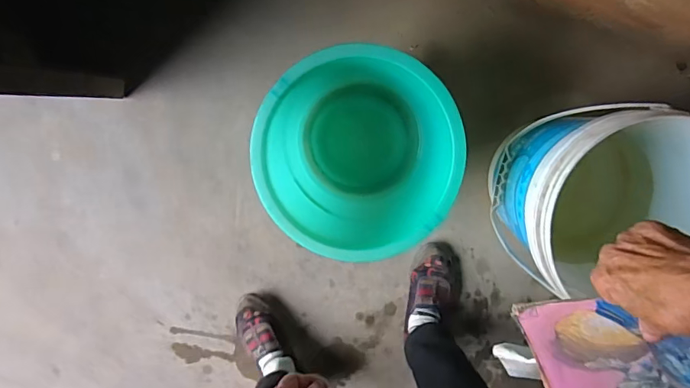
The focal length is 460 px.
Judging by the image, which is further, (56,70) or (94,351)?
(94,351)

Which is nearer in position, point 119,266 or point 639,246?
point 639,246

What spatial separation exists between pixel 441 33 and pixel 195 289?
71.7cm

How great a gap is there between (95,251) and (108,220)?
0.07 m

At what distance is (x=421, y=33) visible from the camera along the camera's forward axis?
2.810ft

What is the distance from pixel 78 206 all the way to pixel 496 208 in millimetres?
831

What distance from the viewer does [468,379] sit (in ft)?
2.36

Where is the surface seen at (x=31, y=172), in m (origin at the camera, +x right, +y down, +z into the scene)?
(-0.647, -0.048, 0.965)

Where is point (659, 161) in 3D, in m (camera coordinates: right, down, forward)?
(0.515, -0.055, 0.731)

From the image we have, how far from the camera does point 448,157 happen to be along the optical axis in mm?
660

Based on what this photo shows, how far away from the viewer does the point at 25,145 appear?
3.135 feet

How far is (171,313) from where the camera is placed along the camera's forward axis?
0.99 metres

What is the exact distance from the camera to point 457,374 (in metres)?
0.71

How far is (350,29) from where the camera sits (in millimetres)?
852

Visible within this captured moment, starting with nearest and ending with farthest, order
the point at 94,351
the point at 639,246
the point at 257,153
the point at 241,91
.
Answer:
the point at 639,246 < the point at 257,153 < the point at 241,91 < the point at 94,351

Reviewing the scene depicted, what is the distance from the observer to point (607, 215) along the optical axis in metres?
0.87

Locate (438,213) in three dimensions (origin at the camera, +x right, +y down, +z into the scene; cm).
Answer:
(13.6, 2.6, 66.4)

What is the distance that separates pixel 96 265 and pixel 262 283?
0.34 metres

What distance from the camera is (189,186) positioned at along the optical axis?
3.034 ft

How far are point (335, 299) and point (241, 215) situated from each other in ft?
0.85

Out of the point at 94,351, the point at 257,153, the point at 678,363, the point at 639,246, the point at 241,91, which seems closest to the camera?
the point at 639,246

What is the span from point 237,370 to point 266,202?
0.51 meters

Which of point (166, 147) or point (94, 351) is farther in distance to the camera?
point (94, 351)
